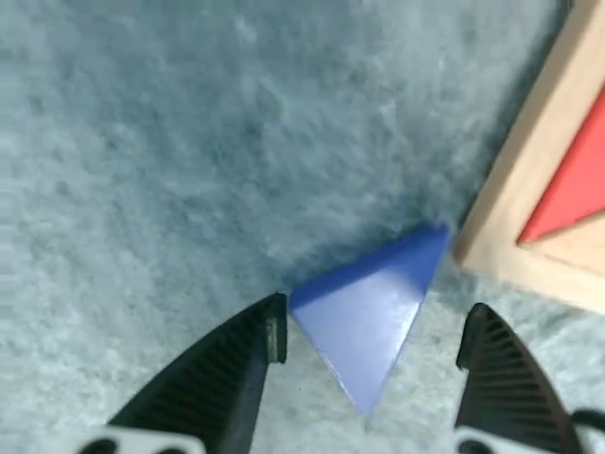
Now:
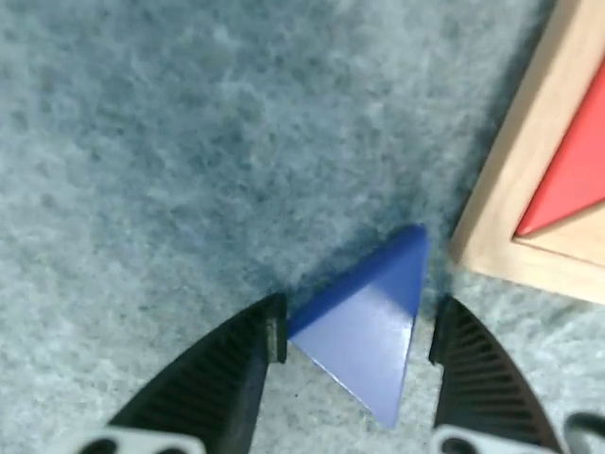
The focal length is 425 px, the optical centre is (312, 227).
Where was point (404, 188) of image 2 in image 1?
[412, 189]
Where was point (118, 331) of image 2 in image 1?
[124, 319]
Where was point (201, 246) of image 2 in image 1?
[211, 238]
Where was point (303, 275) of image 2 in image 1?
[311, 271]
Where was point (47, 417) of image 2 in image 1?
[51, 406]
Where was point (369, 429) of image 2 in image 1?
[366, 427]
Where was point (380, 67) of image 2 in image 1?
[394, 65]
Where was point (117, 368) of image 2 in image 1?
[123, 358]
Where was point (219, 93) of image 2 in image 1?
[235, 84]
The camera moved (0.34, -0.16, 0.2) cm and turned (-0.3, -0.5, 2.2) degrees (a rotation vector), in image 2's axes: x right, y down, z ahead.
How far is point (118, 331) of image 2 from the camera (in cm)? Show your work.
Same point in image 1: (124, 319)
Lens distortion: small
Without the rotation = (124, 319) rotated by (0.3, 0.5, -2.2) degrees = (132, 323)
Parallax in x = 132 − 118 = 14 px
Pixels from centre = 132 − 312 = -180 px
Depth = (focal length × move right − pixels from centre × move ahead) ÷ parallax = (425 × 0.34 − (-180) × 0.2) ÷ 14 = (144.5 − (-36)) ÷ 14 = 180.5 ÷ 14 = 12.9 cm
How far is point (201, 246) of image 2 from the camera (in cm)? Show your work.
Same point in image 1: (211, 238)
Lens distortion: small
Without the rotation = (211, 238) rotated by (0.3, 0.5, -2.2) degrees = (215, 240)
Parallax in x = 215 − 201 = 14 px
Pixels from centre = 215 − 312 = -97 px
Depth = (focal length × move right − pixels from centre × move ahead) ÷ parallax = (425 × 0.34 − (-97) × 0.2) ÷ 14 = (144.5 − (-19.4)) ÷ 14 = 163.9 ÷ 14 = 11.7 cm
